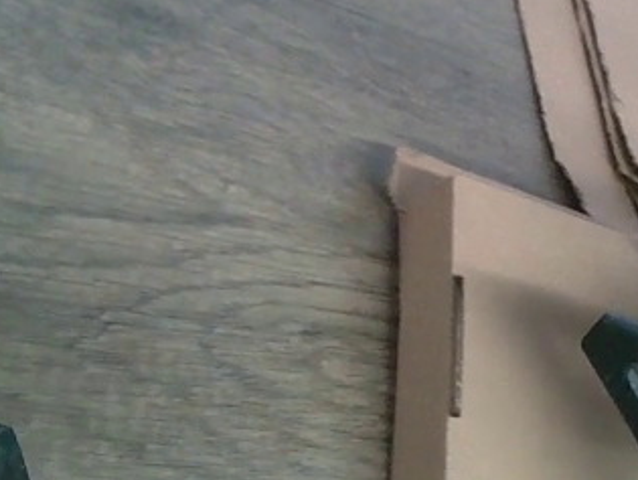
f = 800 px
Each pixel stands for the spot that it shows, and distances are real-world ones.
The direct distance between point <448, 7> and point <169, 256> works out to 9 in.
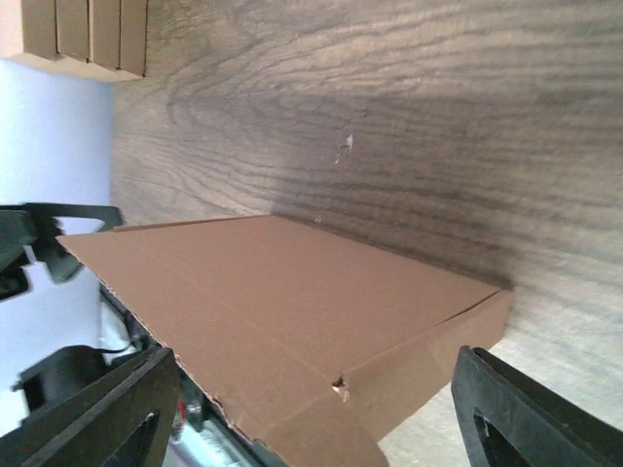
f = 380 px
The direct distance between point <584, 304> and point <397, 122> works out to 6 in.
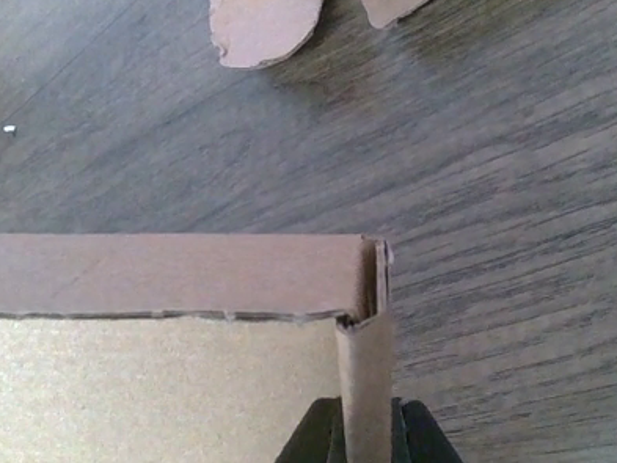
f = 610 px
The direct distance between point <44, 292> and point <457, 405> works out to 4 in.
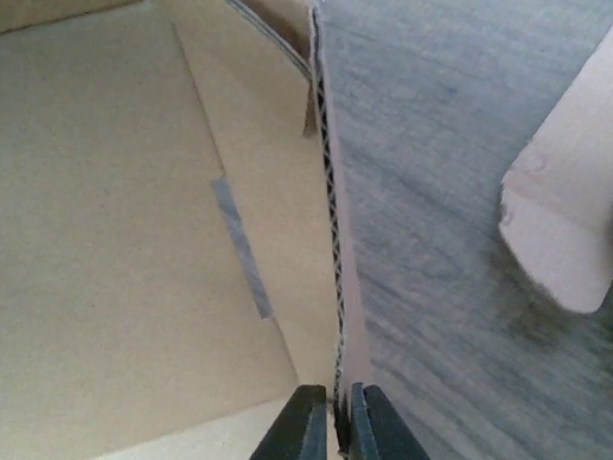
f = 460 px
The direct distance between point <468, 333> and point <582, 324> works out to 2 in.
